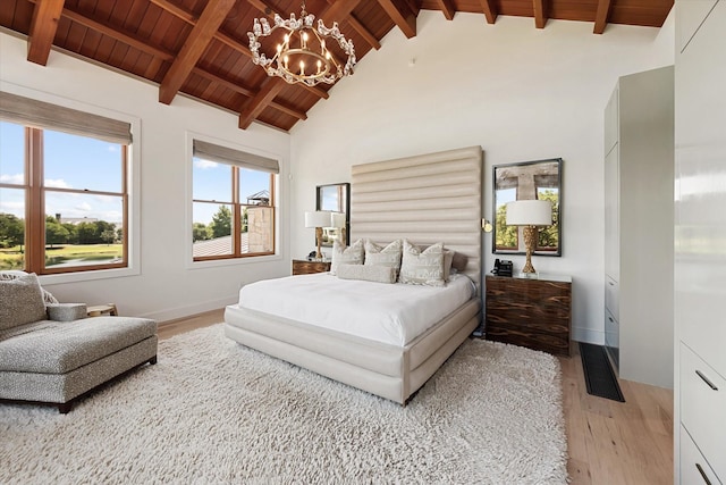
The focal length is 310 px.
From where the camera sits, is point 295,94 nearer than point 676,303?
No

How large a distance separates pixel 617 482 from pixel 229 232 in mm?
5311

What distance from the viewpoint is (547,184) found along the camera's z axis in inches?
142

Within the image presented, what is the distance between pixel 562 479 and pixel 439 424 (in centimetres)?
67

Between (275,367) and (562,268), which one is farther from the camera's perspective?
(562,268)

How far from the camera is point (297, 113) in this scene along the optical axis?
18.5ft

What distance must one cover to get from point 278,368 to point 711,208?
2.90m

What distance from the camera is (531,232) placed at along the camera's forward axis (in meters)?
3.47

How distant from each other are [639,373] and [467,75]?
12.4ft

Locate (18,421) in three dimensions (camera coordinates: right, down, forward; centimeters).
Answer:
(-223, 116, 201)

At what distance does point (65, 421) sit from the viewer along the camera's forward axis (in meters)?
2.02

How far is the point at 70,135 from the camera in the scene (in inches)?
142

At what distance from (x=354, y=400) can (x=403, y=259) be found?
1815mm

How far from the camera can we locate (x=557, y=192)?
354 centimetres

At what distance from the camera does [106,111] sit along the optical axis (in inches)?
147

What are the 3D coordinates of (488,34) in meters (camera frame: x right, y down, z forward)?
(1.62, -2.68, 4.02)

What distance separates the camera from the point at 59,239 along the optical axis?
11.6 feet

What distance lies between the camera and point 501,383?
8.21ft

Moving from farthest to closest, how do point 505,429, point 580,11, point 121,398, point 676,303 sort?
point 580,11 → point 121,398 → point 505,429 → point 676,303

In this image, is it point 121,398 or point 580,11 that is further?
point 580,11

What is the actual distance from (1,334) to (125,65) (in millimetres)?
3264

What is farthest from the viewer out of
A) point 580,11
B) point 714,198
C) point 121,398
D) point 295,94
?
point 295,94

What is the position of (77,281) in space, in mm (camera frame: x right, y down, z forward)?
(-3249, 439, 3539)
